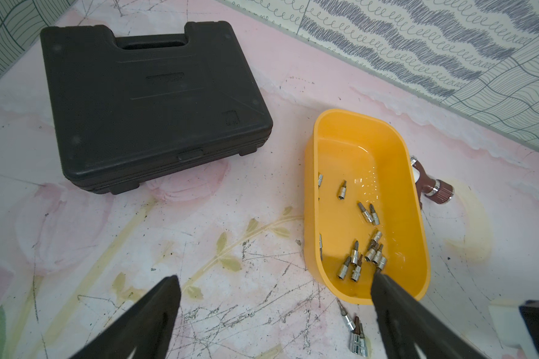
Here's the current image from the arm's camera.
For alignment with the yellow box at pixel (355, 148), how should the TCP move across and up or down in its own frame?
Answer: right: 14.6 centimetres and down: 4.5 centimetres
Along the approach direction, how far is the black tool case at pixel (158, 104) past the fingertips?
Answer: approximately 18.3 centimetres
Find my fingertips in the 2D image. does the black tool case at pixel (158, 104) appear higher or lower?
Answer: higher
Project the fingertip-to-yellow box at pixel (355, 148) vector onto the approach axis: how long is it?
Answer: approximately 29.1 centimetres
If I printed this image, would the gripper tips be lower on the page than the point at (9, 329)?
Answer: no
